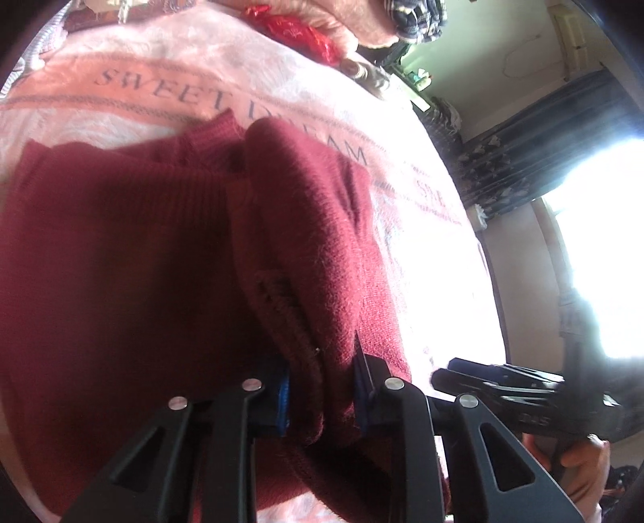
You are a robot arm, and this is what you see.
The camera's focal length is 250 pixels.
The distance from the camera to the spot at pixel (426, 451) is 43 millimeters.
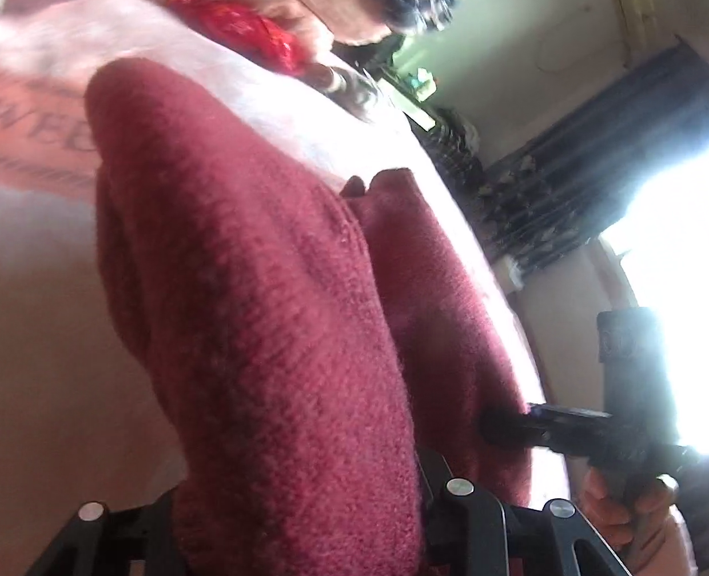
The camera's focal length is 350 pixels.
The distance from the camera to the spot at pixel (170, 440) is 144 millimeters.
